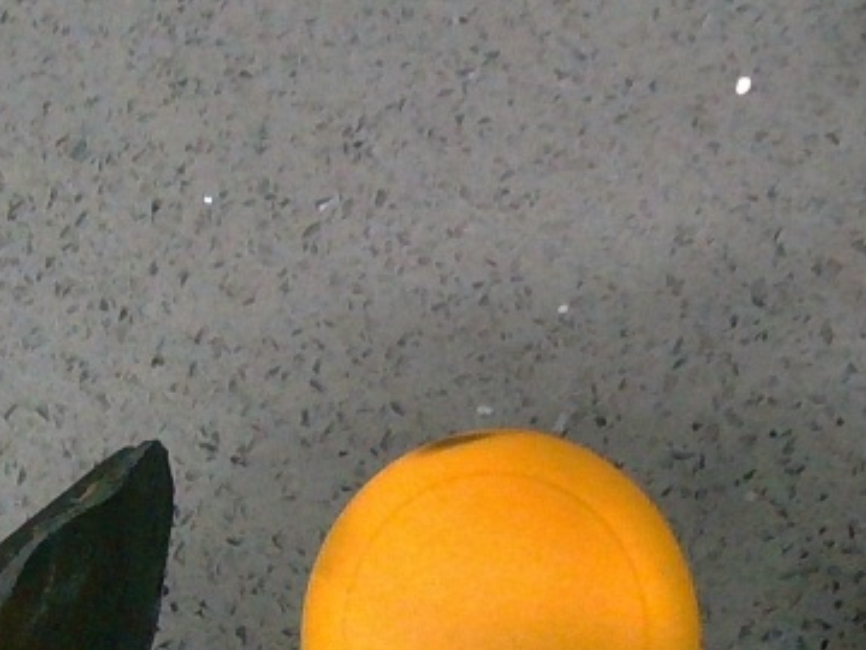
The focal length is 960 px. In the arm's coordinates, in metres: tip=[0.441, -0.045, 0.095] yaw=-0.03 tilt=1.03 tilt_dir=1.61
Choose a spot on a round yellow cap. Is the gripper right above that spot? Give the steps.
Round yellow cap: pixel (499, 629)
Going straight down, the gripper lands at: (547, 464)
Gap right in the image ≈ -0.004 m
Gap up in the image ≈ -0.018 m
Image right, in the arm's axes = (cos(yaw), sin(yaw)) = (cos(-0.03), sin(-0.03)) = (1.000, -0.030)
Image up, in the arm's axes = (-sin(yaw), cos(yaw)) = (0.030, 1.000)
Move = gap right × image right + gap up × image up = -0.004 × (1.000, -0.030) + (-0.018) × (0.030, 1.000) = (-0.005, -0.018) m
New position = tip + move = (0.441, -0.045) + (-0.005, -0.018) = (0.436, -0.063) m
Distance to move = √((-0.005)² + (-0.018)²) = 0.019 m
Lined up (within 0.02 m)? 0.019 < 0.02, so yes
